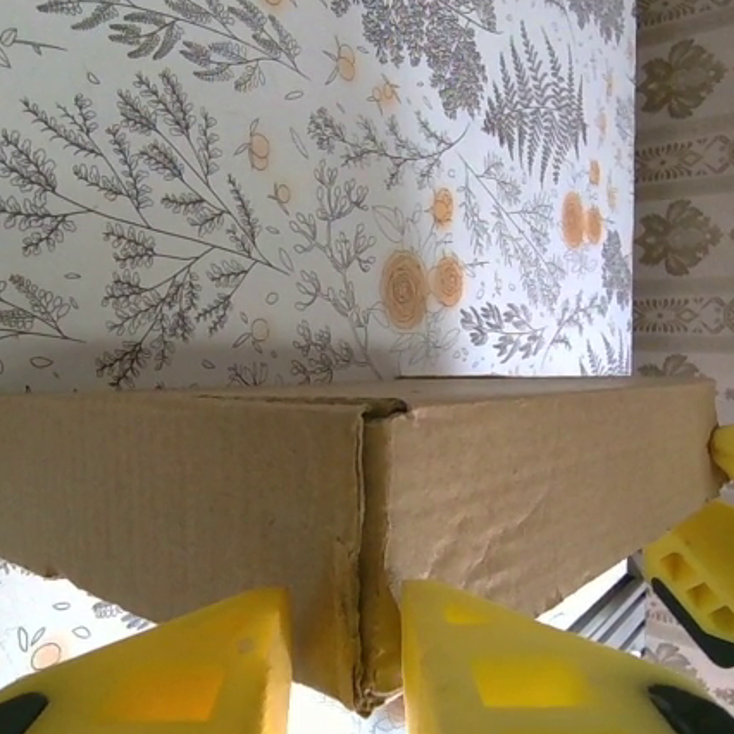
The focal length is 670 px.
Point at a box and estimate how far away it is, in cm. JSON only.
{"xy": [174, 476], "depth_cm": 11.6}
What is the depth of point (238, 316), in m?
0.250
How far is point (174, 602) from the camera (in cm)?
11.9
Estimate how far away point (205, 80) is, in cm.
23.4
